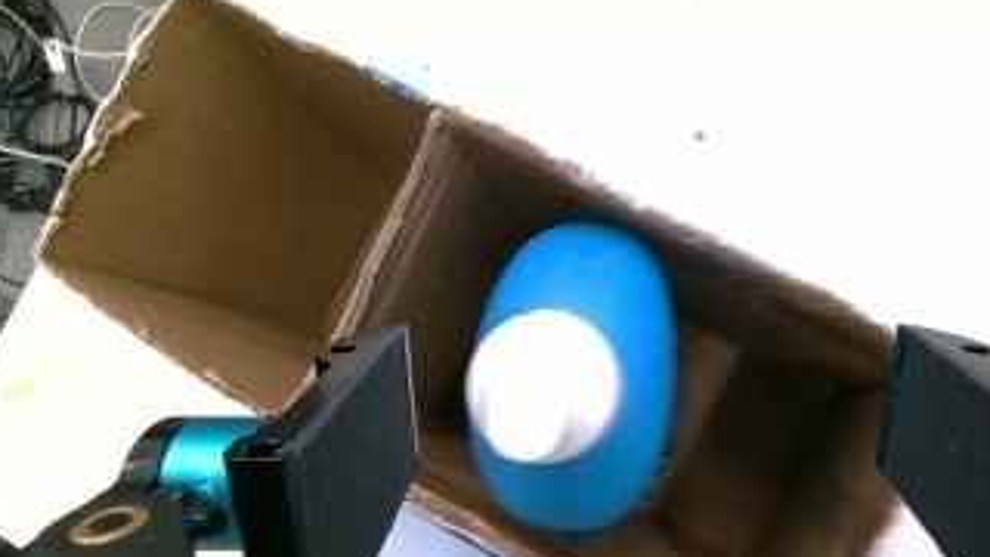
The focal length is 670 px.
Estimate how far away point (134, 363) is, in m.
0.402
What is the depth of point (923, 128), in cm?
32.6
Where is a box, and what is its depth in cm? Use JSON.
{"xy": [298, 205], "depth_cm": 29.9}
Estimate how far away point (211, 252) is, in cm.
26.4
